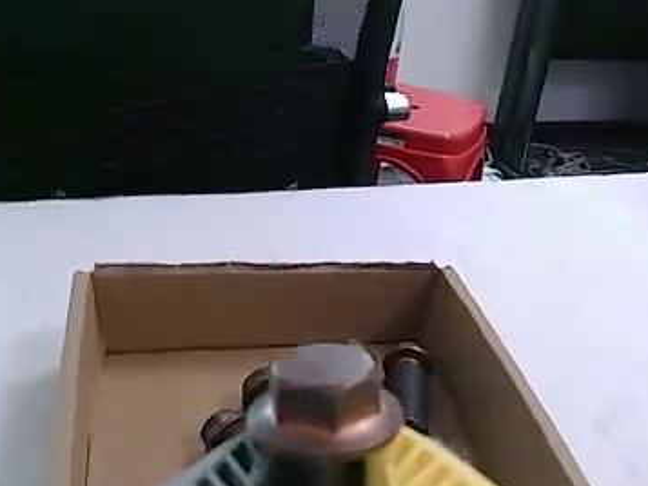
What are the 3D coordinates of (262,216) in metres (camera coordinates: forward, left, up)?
(0.505, 0.038, 0.016)

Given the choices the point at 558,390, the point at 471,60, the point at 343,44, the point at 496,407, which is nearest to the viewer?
the point at 496,407

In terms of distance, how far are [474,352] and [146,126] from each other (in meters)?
0.504

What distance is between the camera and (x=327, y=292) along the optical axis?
1.132ft

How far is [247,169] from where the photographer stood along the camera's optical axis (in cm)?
80.1

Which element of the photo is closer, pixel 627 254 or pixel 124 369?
pixel 124 369

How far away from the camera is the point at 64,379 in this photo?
10.83 inches

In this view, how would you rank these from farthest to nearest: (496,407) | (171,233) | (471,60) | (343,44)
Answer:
1. (471,60)
2. (343,44)
3. (171,233)
4. (496,407)

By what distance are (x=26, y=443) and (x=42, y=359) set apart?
0.181 ft

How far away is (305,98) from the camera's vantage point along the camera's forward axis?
79.5 centimetres

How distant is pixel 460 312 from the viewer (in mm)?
337

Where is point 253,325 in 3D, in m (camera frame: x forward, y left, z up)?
(0.344, 0.030, -0.035)

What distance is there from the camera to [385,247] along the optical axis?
477mm

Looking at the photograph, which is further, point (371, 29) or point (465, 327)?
point (371, 29)

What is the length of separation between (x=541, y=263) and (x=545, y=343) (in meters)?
0.087

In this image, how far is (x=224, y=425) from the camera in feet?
0.993

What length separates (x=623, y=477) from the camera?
30.9cm

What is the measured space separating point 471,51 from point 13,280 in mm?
1924

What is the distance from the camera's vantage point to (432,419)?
0.322 m

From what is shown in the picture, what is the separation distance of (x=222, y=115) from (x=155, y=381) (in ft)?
1.547

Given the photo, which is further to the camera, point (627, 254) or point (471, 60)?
point (471, 60)

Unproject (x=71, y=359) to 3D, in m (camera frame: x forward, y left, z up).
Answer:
(0.285, 0.087, -0.040)

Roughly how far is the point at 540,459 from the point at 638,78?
2.269 m
